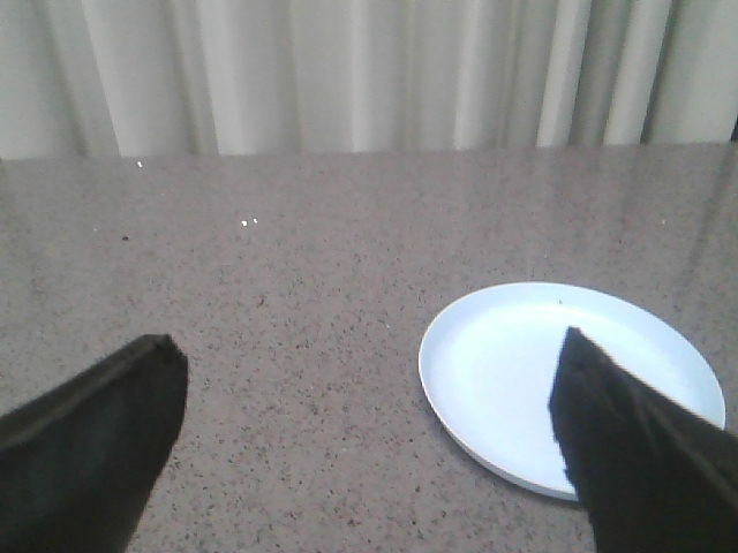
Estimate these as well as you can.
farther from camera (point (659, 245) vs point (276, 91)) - Point (276, 91)
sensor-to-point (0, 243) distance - 22 in
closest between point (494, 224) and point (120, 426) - Point (120, 426)
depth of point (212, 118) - 29 in
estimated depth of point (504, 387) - 15 in
